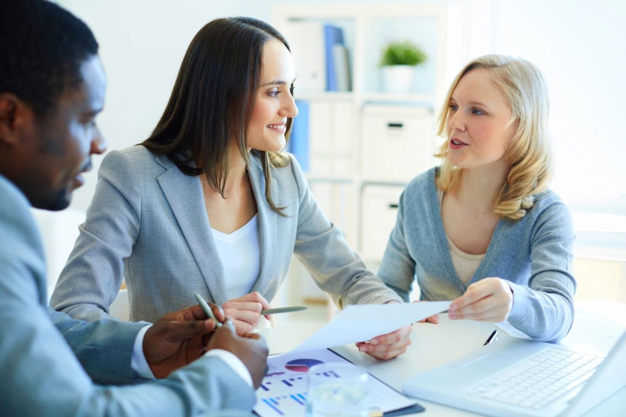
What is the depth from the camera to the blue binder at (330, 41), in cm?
327.3
